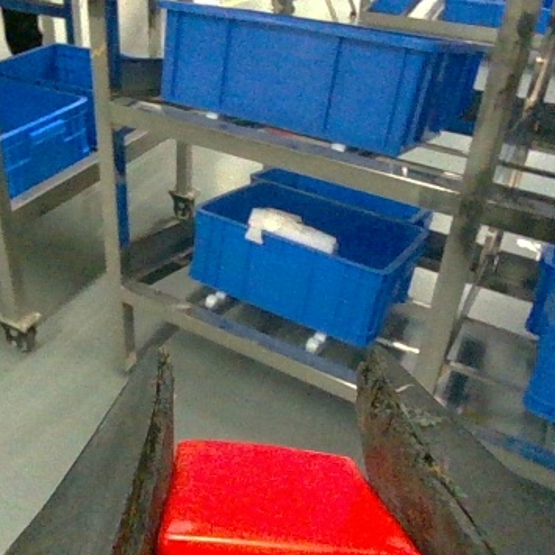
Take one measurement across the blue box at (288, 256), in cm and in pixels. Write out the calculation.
Physical size ≈ 43.8 cm
Edges: (196, 229), (401, 290)
Apparent size = √((401 − 196)² + (290 − 229)²) = 214 px
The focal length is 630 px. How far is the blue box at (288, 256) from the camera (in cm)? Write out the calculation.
Distance = focal length × physical size ÷ apparent size = 630 × 43.8 ÷ 214 = 128.9 cm
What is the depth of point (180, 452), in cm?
9.8
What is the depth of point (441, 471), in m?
0.07
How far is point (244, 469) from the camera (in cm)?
8.7
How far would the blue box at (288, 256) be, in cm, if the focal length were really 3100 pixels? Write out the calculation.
Distance = focal length × physical size ÷ apparent size = 3100 × 43.8 ÷ 214 = 634.5 cm
